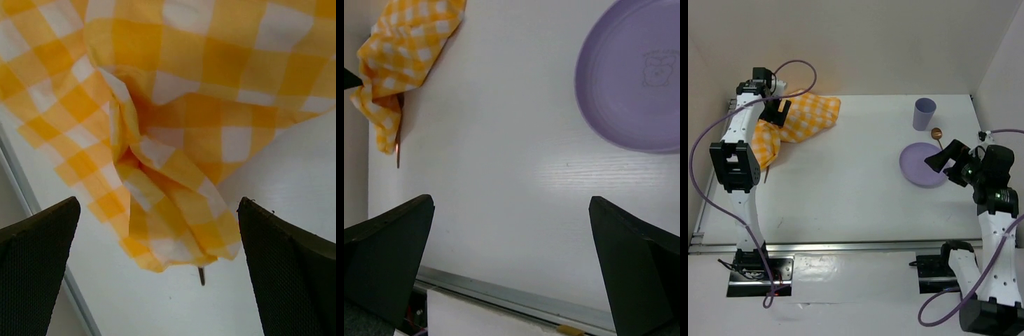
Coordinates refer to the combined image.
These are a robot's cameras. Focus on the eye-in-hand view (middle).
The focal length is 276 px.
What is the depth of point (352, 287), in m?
0.08
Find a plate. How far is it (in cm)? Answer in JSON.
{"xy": [662, 77], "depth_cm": 32.0}
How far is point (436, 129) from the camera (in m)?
0.60
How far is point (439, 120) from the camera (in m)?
0.60
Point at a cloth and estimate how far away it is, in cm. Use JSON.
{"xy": [411, 49], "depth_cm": 58.1}
